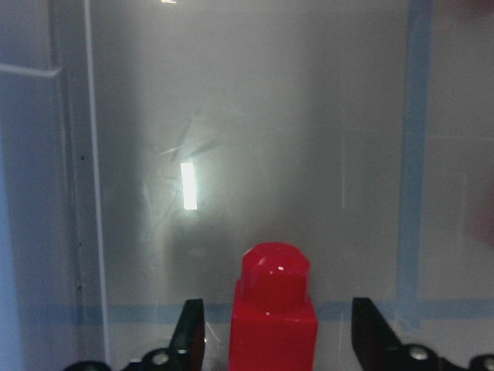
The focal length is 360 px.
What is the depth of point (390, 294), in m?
0.167
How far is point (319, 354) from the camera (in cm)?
17.2
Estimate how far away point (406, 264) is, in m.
0.164
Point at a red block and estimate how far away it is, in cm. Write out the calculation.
Position in the image: (273, 334)
Edge pixels: (233, 306), (312, 306)
Size in the image = 312 - 233 = 79 px
Real size ~ 3.0 cm
Depth = focal length * real size / size in the image = 360 * 3.0 / 79 = 13.7 cm
